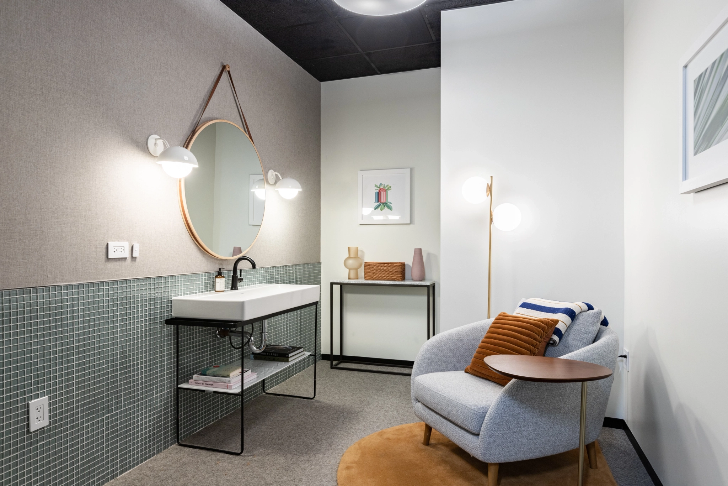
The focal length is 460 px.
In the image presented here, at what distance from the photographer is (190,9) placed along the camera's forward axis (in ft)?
8.65

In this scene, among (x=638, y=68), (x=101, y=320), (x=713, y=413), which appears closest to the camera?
(x=713, y=413)

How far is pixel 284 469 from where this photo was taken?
85.3 inches

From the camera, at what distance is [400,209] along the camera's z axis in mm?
4094

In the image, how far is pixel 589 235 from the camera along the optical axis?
275 centimetres

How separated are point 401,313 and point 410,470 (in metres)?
2.02

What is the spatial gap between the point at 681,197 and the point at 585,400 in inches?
33.9

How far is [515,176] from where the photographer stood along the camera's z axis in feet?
9.50

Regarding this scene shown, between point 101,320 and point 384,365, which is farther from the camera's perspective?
point 384,365

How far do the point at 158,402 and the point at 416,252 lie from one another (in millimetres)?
2267

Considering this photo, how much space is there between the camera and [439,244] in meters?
3.93

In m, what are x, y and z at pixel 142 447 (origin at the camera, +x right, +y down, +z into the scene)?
(-1.09, 1.00, 2.25)

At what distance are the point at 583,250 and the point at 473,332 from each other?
0.88m

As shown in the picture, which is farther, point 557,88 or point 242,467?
point 557,88

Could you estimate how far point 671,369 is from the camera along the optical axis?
1889mm

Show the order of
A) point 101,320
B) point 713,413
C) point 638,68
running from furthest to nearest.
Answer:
point 638,68 → point 101,320 → point 713,413

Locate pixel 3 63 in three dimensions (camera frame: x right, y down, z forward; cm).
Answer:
(-131, -65, 166)

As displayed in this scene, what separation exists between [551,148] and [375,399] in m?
2.01

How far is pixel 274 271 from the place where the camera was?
3.43 meters

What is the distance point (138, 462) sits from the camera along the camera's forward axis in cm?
222

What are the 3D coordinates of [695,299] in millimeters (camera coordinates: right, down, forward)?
(1189, 203, 1642)

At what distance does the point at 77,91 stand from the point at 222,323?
121 cm
